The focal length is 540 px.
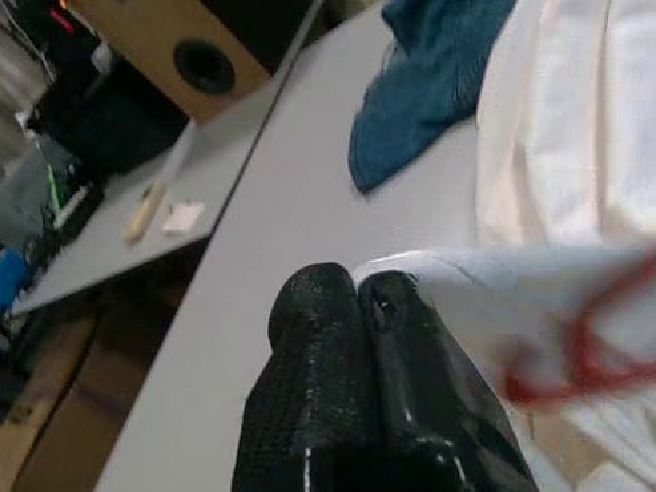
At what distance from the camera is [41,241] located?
1219 millimetres

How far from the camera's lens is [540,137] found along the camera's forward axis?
268 millimetres

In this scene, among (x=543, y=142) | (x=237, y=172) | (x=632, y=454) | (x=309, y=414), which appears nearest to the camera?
(x=309, y=414)

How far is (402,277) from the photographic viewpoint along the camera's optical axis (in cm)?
9.0

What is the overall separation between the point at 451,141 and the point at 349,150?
0.103 metres

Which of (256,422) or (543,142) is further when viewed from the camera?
(543,142)

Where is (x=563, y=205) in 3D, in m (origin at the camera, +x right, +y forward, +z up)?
(0.108, 0.251, 0.019)

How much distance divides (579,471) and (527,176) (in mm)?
137

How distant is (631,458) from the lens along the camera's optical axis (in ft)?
0.592

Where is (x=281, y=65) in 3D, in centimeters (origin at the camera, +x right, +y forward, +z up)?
(-8.0, 90.6, 30.5)

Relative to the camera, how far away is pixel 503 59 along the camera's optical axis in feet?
1.024

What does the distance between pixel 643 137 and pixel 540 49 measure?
0.080 metres

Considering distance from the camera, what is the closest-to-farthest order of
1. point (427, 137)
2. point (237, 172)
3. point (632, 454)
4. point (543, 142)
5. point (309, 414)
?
point (309, 414) → point (632, 454) → point (543, 142) → point (427, 137) → point (237, 172)

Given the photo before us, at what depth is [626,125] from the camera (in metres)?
0.236

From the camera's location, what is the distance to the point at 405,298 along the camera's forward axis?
0.267 ft

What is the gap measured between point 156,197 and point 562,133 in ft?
2.505

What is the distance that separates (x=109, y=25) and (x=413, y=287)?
3.240 feet

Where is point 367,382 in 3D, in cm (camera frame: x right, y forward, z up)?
(0.5, 6.5, -1.7)

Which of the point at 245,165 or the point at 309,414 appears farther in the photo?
the point at 245,165

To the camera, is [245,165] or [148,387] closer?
[148,387]

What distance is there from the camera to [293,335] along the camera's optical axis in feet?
0.237

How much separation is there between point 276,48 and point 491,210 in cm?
70.8

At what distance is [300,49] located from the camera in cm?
91.4
